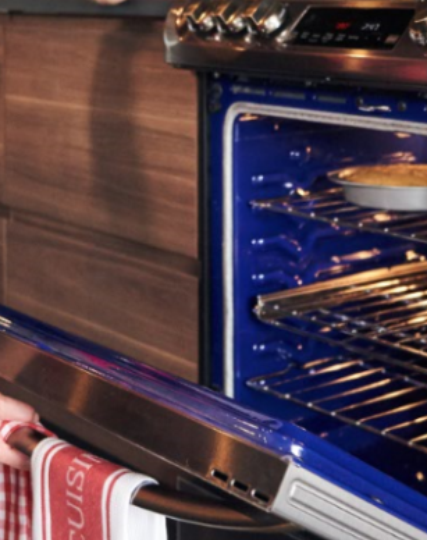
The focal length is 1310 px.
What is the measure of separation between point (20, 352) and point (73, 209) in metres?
1.19

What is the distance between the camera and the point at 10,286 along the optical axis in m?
2.90

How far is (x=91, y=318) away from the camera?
2612mm

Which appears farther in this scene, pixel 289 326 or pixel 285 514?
pixel 289 326

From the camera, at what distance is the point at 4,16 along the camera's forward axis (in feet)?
9.12

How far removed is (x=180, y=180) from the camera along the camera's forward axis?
229 centimetres

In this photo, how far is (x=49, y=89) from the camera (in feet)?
8.70

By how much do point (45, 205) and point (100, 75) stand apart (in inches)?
14.5

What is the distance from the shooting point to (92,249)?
2582 mm

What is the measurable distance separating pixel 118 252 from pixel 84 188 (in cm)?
17

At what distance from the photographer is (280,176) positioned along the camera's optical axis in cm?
218

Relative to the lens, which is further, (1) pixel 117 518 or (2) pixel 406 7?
(2) pixel 406 7

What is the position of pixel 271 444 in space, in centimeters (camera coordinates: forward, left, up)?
(123, -5, -16)

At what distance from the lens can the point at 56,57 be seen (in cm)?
261

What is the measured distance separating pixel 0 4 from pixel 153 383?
64.0 inches

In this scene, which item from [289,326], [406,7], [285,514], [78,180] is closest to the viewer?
[285,514]

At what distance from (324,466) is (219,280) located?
0.97 meters

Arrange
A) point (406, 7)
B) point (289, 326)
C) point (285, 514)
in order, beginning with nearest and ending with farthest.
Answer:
point (285, 514)
point (406, 7)
point (289, 326)

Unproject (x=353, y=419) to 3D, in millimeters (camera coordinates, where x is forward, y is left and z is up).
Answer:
(2063, -217, -230)

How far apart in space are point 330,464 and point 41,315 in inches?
63.8

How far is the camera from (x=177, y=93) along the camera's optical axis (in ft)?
7.39

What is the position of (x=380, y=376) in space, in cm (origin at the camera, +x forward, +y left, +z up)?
(222, -28, -18)
